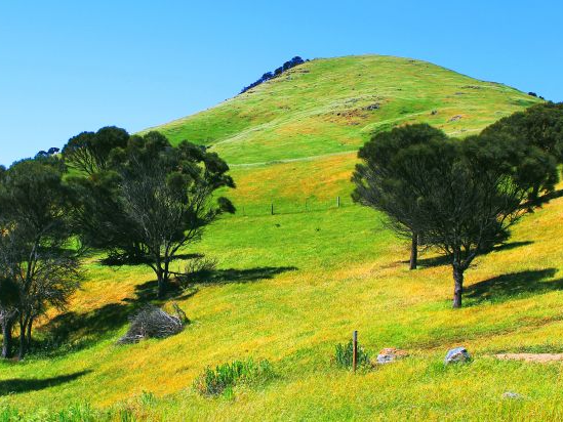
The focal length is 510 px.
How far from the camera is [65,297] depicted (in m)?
41.7

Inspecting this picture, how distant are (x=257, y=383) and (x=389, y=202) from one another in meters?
17.9

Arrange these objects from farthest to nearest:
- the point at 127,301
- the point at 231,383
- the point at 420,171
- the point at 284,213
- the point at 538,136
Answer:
the point at 284,213 → the point at 538,136 → the point at 127,301 → the point at 420,171 → the point at 231,383

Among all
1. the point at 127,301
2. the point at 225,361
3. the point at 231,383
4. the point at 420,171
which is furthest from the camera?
the point at 127,301

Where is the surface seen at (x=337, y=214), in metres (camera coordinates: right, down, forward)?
(7.31, 0.47, 66.26)

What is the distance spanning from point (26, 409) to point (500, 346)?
62.6ft

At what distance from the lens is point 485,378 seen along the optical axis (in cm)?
1291

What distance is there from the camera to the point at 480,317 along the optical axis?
23710mm

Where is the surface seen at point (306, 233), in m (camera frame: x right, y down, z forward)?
(2.84, 2.55, 59.00)

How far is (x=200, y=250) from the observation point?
59.0 meters

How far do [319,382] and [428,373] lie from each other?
3119 mm

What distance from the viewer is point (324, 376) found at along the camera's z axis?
1615 cm

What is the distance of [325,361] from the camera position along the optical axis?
20.0 metres

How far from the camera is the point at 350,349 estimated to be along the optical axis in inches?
732

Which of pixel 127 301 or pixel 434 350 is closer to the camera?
pixel 434 350

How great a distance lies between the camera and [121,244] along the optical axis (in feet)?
155

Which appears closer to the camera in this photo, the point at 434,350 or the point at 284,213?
the point at 434,350

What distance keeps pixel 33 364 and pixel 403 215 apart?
85.8 feet

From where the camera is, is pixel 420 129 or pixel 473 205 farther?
pixel 420 129

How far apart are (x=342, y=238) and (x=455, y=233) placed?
84.3 feet

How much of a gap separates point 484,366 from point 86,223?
38.2 metres

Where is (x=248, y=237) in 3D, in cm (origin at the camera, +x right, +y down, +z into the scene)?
(-395, 315, 6140)

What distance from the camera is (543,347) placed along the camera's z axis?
651 inches
